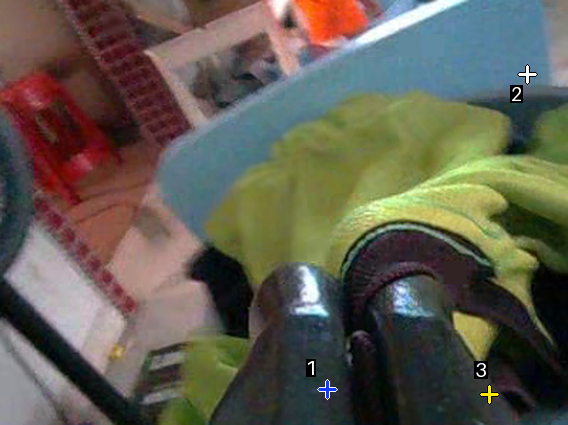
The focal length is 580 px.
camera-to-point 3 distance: 6.3 cm.
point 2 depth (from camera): 50.7 cm.
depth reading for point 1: 6.3 cm.
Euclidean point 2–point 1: 51.0 cm.
